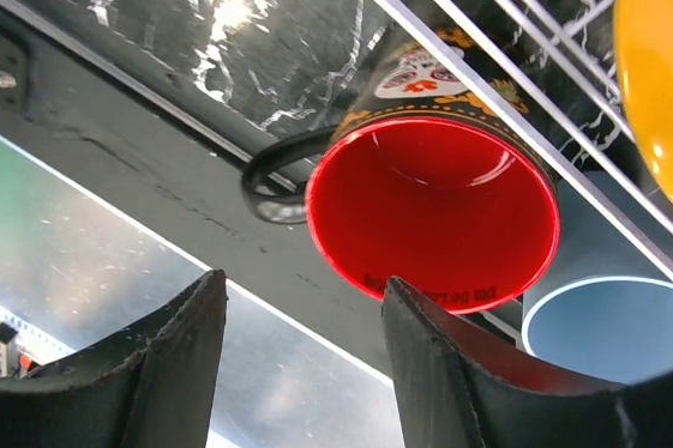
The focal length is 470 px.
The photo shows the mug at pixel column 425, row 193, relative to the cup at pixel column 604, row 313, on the left.
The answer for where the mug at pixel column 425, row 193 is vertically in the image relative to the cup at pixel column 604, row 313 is up.
